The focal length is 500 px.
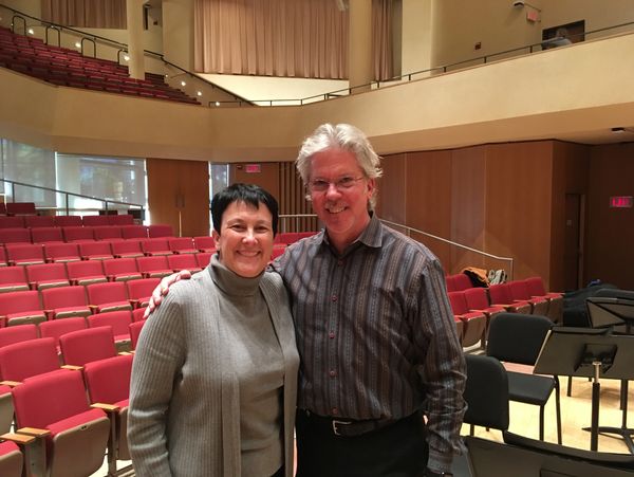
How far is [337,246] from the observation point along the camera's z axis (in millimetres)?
1358

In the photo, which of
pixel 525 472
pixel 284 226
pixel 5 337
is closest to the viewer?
pixel 525 472

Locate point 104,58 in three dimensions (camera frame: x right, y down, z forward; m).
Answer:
(-5.70, -4.81, 13.46)

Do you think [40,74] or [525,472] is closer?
[525,472]

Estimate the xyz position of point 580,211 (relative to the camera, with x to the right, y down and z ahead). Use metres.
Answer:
(4.47, -0.47, 8.52)

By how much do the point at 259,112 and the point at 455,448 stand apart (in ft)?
33.8

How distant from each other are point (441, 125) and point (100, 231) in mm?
5574

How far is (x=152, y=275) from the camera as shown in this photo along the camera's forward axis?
5.94 meters

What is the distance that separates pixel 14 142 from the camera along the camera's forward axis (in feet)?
32.2

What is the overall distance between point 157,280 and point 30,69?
20.9 ft

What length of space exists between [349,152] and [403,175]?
8916 millimetres

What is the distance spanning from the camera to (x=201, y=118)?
35.7 ft

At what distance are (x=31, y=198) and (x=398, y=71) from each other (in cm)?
892

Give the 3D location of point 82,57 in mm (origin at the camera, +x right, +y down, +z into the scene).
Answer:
(-5666, -4374, 12164)

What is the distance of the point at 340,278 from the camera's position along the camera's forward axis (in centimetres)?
131

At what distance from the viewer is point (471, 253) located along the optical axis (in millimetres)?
8883

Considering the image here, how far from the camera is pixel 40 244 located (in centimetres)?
630

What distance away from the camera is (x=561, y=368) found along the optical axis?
256 centimetres

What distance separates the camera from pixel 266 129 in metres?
10.9

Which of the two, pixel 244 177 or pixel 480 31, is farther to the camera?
pixel 244 177

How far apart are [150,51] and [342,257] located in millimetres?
14149

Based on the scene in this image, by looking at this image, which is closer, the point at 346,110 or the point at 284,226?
the point at 346,110

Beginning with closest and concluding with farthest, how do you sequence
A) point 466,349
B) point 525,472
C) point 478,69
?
point 525,472
point 466,349
point 478,69
